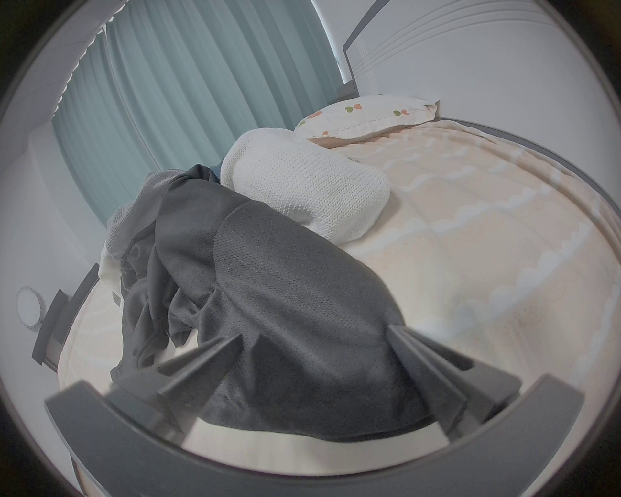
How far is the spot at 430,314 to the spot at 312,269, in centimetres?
Approximately 7.3 cm.
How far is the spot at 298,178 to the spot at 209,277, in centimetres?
Approximately 10.3 cm.
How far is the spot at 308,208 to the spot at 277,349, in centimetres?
Approximately 9.8 cm.
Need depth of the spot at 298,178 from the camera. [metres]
Looks like 0.123 m.
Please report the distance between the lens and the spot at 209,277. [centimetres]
Roughly 11.8 cm from the viewpoint.
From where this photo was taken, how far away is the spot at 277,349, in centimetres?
Estimated at 8.8 cm.
